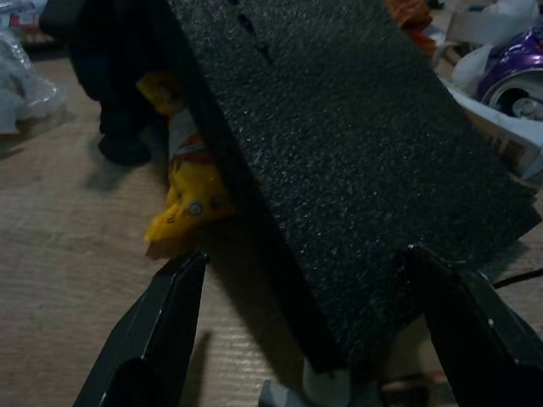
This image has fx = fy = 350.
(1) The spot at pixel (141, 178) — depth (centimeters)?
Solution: Approximately 18.4 cm.
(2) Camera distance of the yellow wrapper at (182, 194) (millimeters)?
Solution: Approximately 146 mm.
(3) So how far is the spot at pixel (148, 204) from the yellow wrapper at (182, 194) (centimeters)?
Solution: Approximately 3.4 cm.
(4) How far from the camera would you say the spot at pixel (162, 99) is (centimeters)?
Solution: Approximately 18.0 cm.
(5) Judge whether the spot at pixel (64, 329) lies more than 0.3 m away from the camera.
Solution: No.
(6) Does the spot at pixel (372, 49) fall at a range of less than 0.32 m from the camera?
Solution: Yes.
